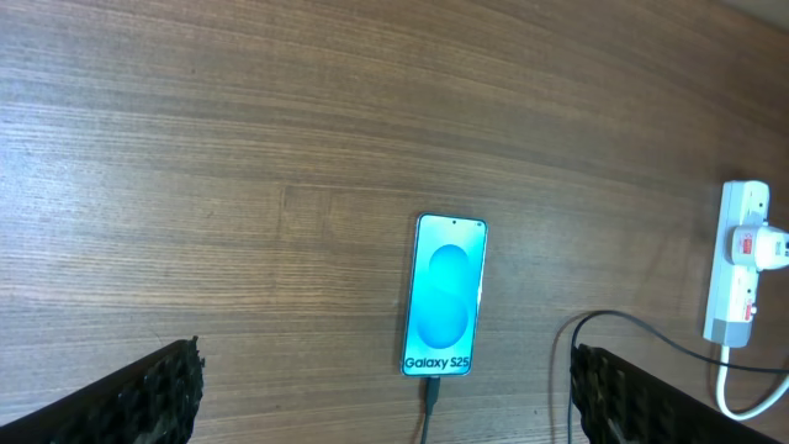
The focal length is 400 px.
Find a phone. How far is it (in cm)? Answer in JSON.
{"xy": [450, 236], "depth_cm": 36.3}
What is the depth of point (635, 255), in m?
0.456
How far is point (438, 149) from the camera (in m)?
0.365
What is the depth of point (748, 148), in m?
0.522
